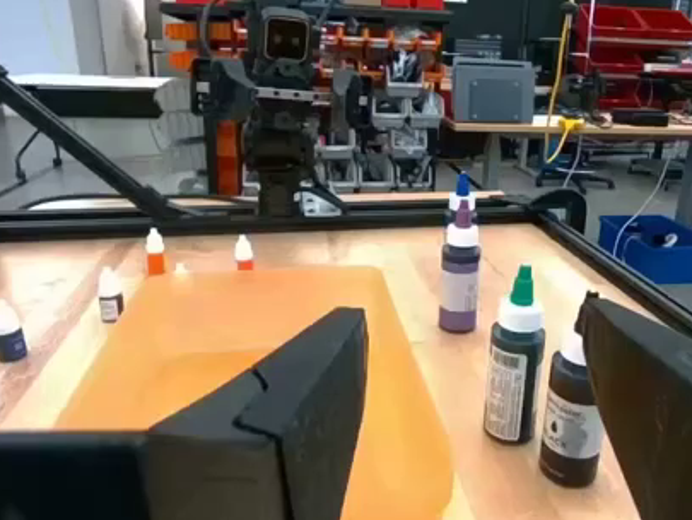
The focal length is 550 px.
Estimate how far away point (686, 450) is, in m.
0.07
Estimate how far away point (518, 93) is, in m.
2.30
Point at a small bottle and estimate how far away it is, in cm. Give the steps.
Position in the image: (518, 327)
Edges: (508, 442), (524, 265)
Span in pixels = sqrt((524 - 508)^2 + (442 - 265)^2) = 178 px
True span ≈ 11.8 cm
Distance from the camera = focal length * true span / span in pixels = 550 * 11.8 / 178 = 36.5 cm
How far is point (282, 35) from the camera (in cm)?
56.1
